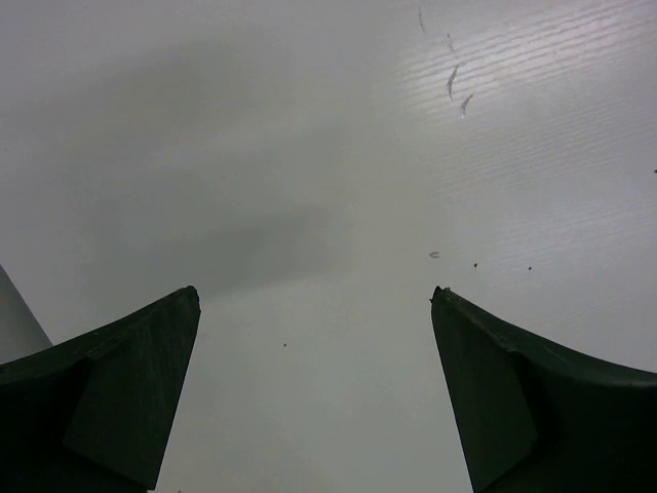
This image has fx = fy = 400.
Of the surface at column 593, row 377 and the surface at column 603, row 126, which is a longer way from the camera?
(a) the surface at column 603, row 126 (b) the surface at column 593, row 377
(a)
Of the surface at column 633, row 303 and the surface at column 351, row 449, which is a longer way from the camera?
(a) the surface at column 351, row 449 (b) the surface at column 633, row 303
(a)
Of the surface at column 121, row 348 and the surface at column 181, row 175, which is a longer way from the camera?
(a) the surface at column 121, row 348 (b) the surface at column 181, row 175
(b)
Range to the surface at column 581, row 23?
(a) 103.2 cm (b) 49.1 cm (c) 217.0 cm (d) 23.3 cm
(d)
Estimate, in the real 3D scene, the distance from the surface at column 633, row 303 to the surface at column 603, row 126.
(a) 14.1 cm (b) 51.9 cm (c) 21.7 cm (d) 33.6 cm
(a)
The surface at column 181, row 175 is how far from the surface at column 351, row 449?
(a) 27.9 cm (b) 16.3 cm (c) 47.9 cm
(a)
